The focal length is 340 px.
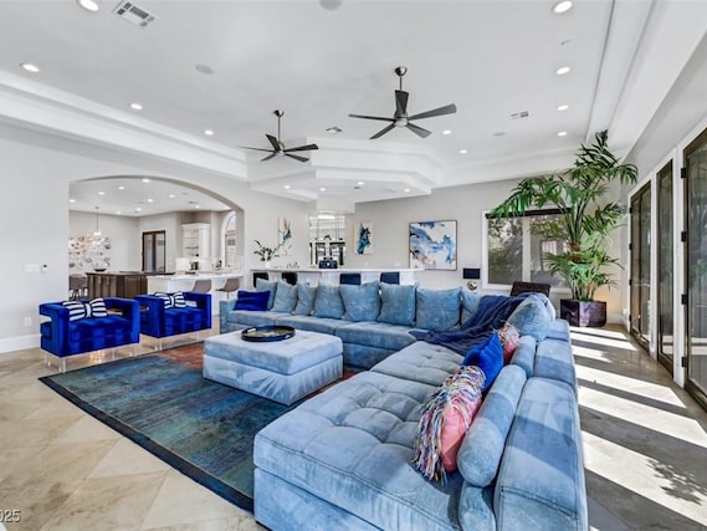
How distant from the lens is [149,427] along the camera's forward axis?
262 centimetres

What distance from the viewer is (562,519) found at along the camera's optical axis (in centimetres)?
95

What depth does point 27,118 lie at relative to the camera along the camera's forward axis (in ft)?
14.6

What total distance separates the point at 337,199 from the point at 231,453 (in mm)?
7588

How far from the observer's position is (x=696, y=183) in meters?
3.18

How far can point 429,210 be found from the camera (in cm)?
871

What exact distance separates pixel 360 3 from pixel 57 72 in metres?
3.70

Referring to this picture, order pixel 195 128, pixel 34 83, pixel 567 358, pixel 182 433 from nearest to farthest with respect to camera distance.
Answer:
1. pixel 567 358
2. pixel 182 433
3. pixel 34 83
4. pixel 195 128

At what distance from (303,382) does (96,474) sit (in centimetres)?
154

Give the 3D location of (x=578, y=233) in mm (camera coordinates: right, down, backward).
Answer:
(3884, -557, -6018)

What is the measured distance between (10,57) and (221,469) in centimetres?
485

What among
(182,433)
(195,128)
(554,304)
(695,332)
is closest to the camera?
(182,433)

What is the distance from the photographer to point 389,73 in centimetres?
404

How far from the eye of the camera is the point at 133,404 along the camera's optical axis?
3.00 meters

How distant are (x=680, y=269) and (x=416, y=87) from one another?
3.46 m

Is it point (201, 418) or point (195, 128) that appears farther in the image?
point (195, 128)

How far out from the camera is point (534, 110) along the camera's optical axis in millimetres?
5040

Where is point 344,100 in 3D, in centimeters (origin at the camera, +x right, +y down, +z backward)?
(-12, -225, -470)

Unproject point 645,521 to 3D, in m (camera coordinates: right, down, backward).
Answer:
(1.41, 1.24, -1.69)

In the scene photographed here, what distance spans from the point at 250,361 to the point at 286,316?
1.62 meters

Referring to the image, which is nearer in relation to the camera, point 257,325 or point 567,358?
point 567,358

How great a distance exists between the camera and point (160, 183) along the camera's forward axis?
25.5ft

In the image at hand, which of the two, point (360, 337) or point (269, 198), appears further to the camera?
point (269, 198)
